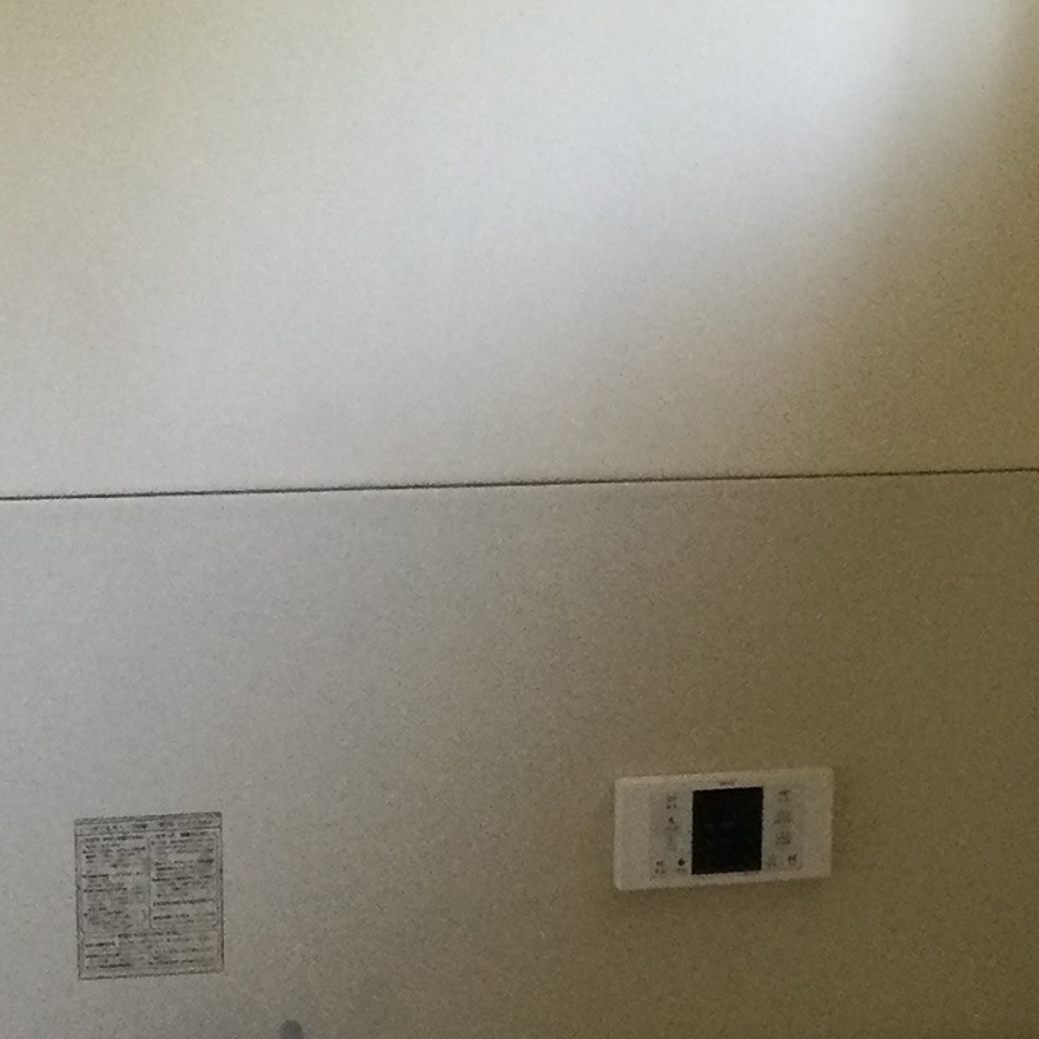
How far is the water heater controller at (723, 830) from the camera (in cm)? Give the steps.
Opposite edges: (615, 834), (833, 824)
True size ≈ 19.4 cm
Size in the image = sqrt((833 - 615)^2 + (834 - 824)^2) = 218 px
Focal length ≈ 3540 px
Distance from the camera = focal length * true size / size in the image = 3540 * 19.4 / 218 = 315.0 cm
